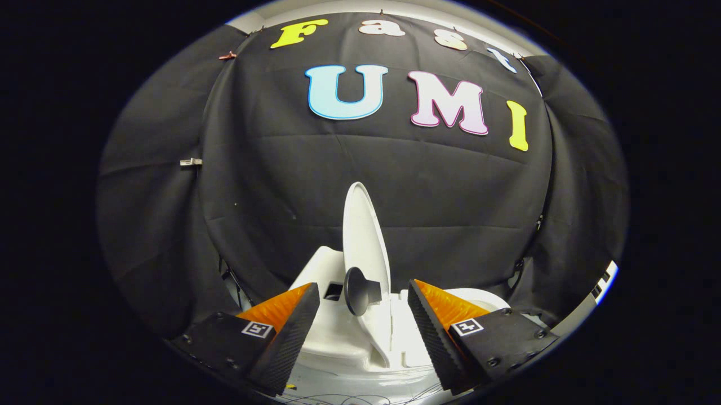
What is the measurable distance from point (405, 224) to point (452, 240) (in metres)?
0.252

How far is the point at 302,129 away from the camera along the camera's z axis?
1.987ft

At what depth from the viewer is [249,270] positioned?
2.577ft

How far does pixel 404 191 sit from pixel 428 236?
248 millimetres

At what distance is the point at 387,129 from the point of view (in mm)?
623

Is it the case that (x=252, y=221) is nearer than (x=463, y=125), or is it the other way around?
(x=463, y=125)

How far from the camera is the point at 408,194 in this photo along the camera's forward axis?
693 mm

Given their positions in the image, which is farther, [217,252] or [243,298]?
[243,298]

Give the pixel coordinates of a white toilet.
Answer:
(338, 332)

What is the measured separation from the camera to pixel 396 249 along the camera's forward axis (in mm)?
757

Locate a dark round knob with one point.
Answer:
(359, 291)

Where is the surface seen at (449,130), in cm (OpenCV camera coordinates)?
(33.8, -37.0, 62.5)

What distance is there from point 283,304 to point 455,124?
825 millimetres

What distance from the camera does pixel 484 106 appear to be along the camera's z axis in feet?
1.903

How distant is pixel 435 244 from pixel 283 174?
2.346ft

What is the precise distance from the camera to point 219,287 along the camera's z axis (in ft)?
2.241

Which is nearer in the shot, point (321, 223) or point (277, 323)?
point (277, 323)

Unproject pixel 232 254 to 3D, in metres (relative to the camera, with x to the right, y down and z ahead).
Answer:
(-0.686, 0.264, 0.747)

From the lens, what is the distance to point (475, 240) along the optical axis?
764 millimetres
